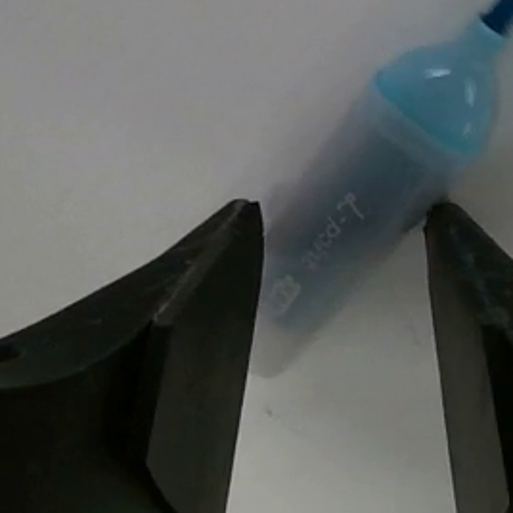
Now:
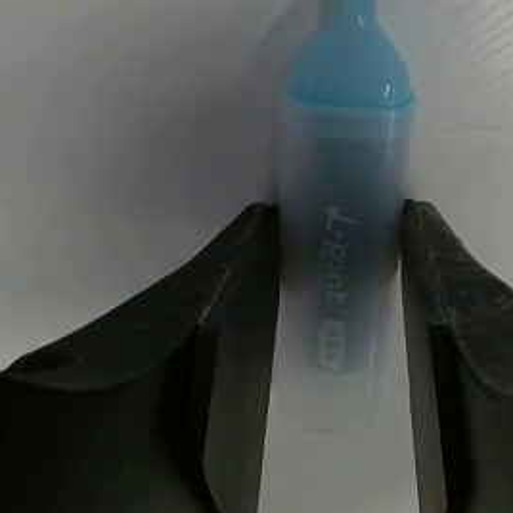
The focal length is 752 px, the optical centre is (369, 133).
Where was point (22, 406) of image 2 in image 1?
on the gripper
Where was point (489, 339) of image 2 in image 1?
on the gripper
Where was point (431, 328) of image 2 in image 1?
on the gripper
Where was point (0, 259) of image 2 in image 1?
[107, 209]
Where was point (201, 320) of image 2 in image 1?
on the gripper
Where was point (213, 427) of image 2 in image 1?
on the gripper
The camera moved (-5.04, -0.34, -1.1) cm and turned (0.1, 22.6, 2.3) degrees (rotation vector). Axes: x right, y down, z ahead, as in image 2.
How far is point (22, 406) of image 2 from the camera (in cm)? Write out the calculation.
In image 1: it moves with the camera, so can't triangulate
Estimated depth ≈ 4.4 cm
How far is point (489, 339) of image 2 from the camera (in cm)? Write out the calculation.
In image 1: it moves with the camera, so can't triangulate
Estimated depth ≈ 7.9 cm
